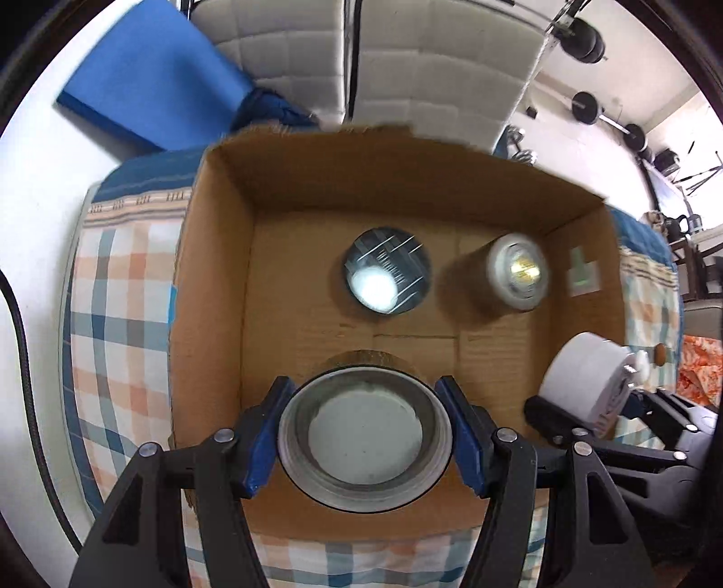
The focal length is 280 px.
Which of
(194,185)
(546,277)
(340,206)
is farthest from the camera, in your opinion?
(340,206)

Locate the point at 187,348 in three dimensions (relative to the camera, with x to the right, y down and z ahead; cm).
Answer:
(-10.6, 2.5, 14.2)

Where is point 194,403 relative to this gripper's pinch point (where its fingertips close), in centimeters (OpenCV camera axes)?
(-10.7, 2.6, 1.5)

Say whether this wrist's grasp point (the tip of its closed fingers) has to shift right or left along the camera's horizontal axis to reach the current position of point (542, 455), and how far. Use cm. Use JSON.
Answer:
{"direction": "right", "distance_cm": 5.6}

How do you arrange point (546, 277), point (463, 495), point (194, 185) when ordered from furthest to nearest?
point (546, 277) → point (463, 495) → point (194, 185)

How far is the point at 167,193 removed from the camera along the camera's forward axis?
24.2cm

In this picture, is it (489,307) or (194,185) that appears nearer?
(194,185)

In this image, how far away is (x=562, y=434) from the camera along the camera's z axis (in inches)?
4.03

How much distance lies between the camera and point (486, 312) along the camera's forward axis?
0.251 m

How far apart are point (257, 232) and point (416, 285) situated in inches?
6.02

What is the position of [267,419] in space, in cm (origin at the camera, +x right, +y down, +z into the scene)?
(-3.2, 3.7, 8.4)

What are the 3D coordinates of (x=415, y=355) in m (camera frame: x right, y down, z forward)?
(0.047, 0.043, 0.243)

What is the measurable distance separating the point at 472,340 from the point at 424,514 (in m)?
0.162

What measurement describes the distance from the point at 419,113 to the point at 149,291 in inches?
25.28

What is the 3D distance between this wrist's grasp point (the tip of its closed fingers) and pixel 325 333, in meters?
0.113

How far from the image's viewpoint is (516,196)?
0.657ft

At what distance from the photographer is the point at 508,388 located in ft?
0.805

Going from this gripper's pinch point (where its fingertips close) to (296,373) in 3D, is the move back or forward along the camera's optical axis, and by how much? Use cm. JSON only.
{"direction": "forward", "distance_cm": 10.1}

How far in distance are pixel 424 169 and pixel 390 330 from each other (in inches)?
5.43

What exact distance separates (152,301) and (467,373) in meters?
0.326

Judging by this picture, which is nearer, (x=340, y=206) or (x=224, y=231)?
(x=224, y=231)

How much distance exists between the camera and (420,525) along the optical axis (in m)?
0.133

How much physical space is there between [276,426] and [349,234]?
194 millimetres

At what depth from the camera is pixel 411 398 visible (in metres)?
0.094

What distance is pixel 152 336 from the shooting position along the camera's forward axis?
0.740 feet

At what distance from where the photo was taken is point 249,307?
0.768 ft

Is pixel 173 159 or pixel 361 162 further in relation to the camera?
pixel 173 159
